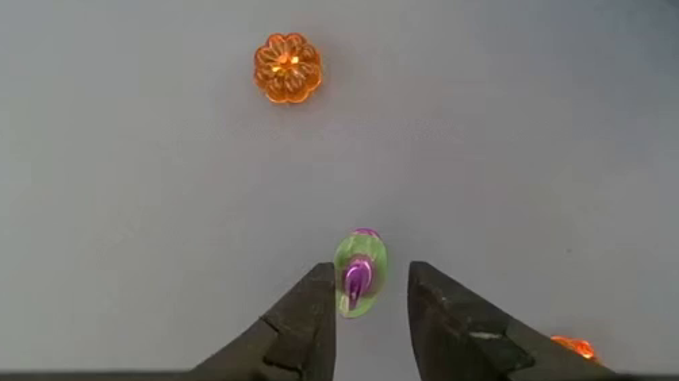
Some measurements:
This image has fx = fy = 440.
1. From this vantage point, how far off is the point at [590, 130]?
From the lens, the point at [590, 130] is about 16 centimeters away.
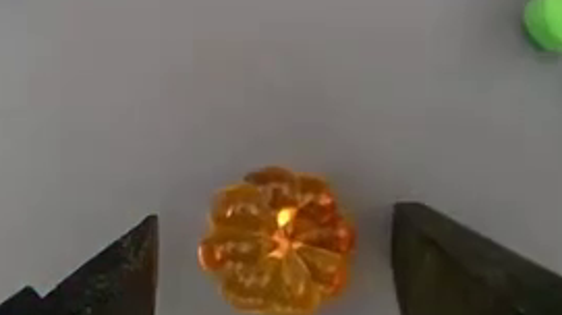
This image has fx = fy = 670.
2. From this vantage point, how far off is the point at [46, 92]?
From the lens, the point at [46, 92] is about 11 centimeters away.
